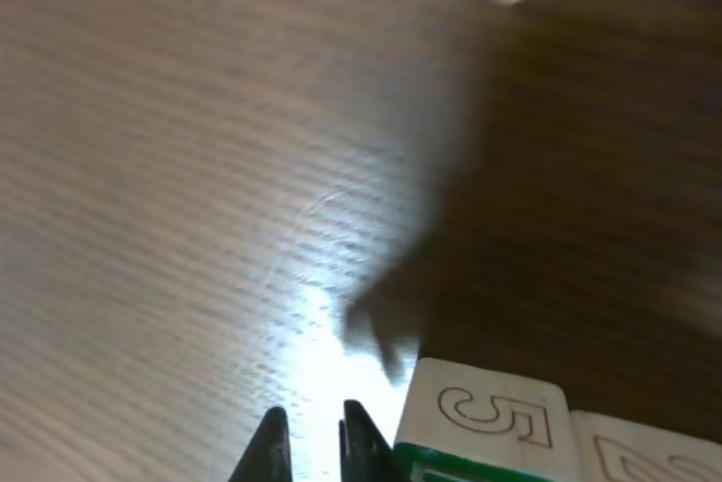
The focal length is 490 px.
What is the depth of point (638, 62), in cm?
7.8
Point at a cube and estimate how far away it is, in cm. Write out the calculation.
Location: (485, 449)
Opposite edges: (396, 437), (581, 474)
Apparent span = sqrt((581 - 396)^2 + (474 - 437)^2) = 189 px
Actual span ≈ 2.9 cm
Distance = focal length * actual span / apparent span = 490 * 2.9 / 189 = 7.5 cm
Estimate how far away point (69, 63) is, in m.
0.117
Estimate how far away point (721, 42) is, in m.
0.074
